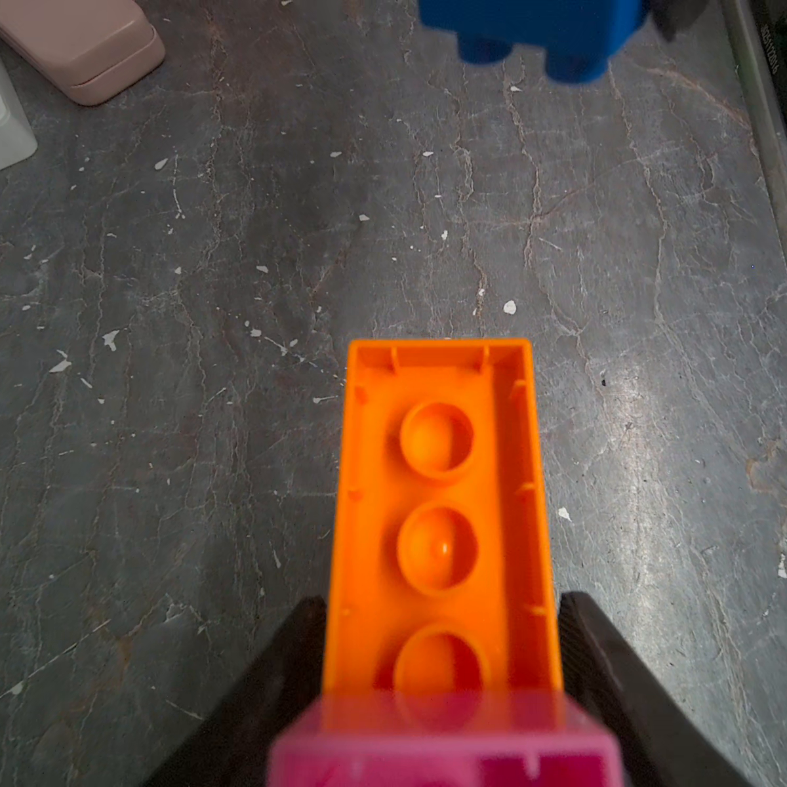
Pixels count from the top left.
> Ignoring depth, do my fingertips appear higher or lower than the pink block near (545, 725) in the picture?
higher
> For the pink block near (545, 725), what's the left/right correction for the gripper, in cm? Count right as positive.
+1.2
